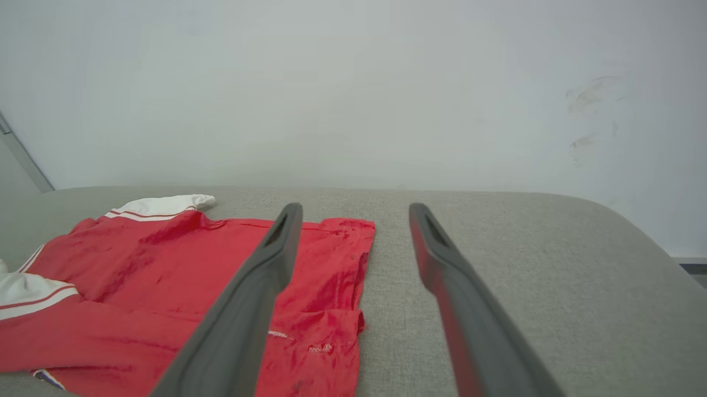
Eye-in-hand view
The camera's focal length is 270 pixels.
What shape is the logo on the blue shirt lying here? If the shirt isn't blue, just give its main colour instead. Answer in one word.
Red

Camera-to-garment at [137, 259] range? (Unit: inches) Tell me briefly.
Estimated at 11.9 in.

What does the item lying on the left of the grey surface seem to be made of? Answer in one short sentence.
It seems to be made of fabric.

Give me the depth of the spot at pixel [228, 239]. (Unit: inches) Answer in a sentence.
I'd say 13.3 in.

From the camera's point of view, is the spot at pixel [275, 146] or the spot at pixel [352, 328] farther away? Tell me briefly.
The spot at pixel [275, 146], by depth.

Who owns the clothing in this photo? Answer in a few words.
Can't tell from the photo.

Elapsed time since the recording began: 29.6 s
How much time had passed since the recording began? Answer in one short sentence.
29.6 s had passed since the recording began.

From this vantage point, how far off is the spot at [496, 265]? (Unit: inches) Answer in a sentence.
The spot at [496, 265] sits about 11.3 in away.

